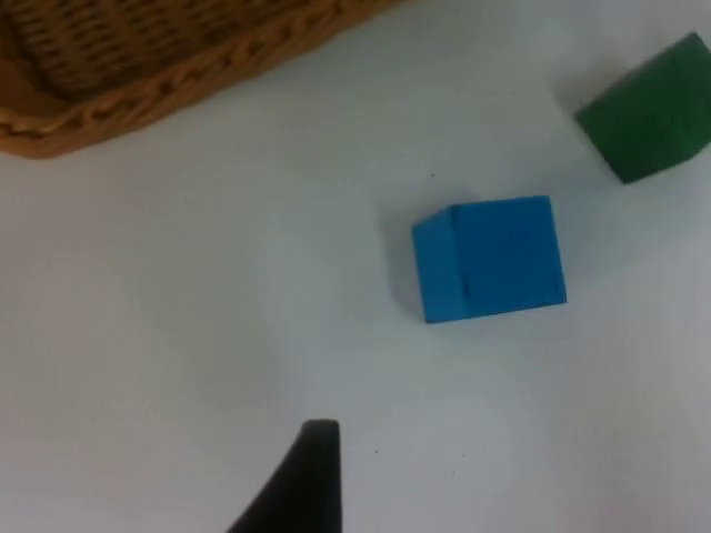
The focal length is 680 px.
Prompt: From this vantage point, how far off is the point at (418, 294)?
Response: I'd estimate 33.2 centimetres.

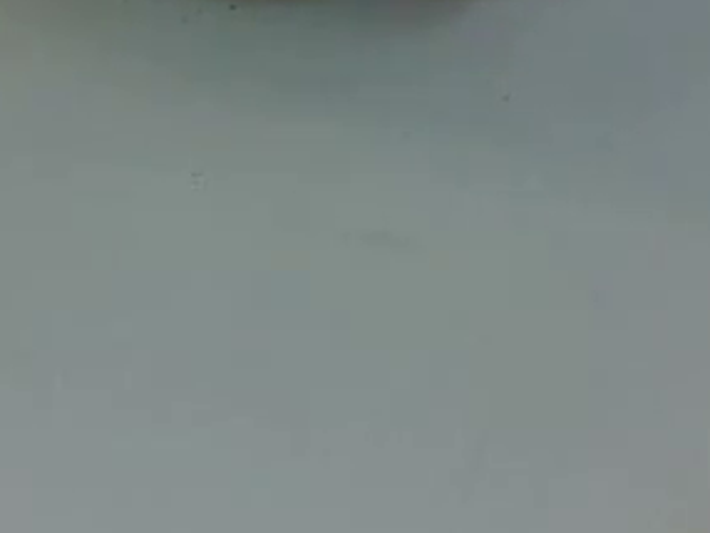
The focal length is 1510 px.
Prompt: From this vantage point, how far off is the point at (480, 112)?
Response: I'd estimate 55.9 centimetres.

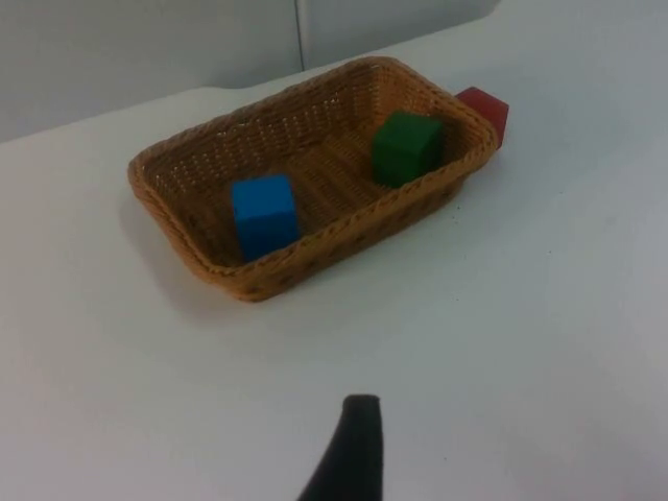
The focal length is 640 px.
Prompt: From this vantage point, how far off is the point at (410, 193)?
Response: I'd estimate 51.5 centimetres.

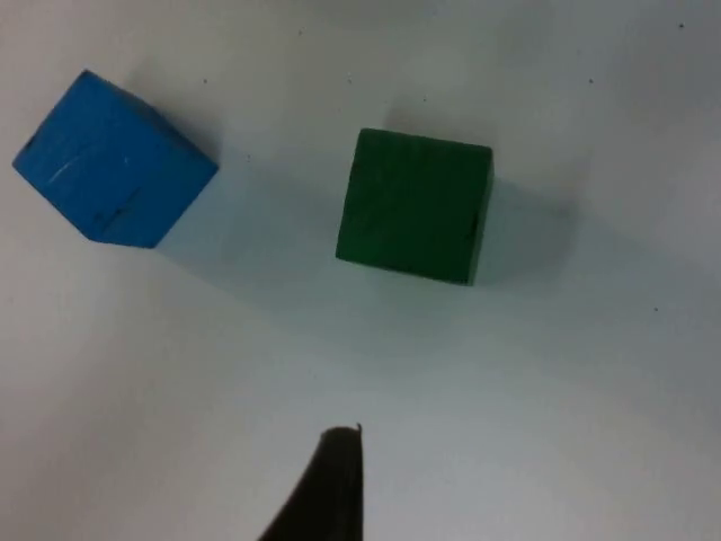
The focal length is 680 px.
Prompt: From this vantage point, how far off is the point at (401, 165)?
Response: I'd estimate 24.6 centimetres.

